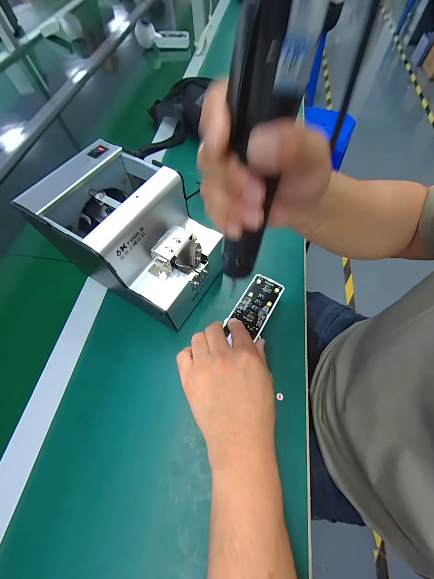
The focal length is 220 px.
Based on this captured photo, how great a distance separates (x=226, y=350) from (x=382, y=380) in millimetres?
218

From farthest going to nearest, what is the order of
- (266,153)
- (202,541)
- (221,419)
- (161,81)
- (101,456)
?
1. (161,81)
2. (101,456)
3. (202,541)
4. (221,419)
5. (266,153)

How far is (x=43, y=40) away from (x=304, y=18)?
123.7cm

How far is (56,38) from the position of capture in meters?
0.780

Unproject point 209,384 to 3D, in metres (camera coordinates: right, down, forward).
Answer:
(-0.007, 0.084, 0.199)

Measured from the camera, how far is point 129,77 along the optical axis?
0.801 meters

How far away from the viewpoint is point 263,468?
175 mm

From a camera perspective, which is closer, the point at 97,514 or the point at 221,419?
the point at 221,419

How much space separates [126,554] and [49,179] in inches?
14.72

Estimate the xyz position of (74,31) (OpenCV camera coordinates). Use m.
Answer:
(-0.476, -0.861, 0.745)

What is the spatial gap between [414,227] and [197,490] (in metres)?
0.383

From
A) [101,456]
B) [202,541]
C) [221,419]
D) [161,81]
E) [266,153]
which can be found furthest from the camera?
[161,81]

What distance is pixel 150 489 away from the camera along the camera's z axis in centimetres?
23.8

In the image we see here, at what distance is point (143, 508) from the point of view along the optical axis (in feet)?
0.757

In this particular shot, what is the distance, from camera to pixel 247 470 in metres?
0.172

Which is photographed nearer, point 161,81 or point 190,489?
point 190,489

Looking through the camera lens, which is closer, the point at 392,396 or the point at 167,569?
the point at 167,569

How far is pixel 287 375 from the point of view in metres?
0.288

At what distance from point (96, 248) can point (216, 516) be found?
23.6 cm

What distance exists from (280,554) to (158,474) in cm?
13.9

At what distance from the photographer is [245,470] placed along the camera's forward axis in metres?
0.172

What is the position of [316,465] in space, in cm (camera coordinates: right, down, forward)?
(16.3, 28.8, 36.5)

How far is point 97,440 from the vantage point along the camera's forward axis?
0.265 meters
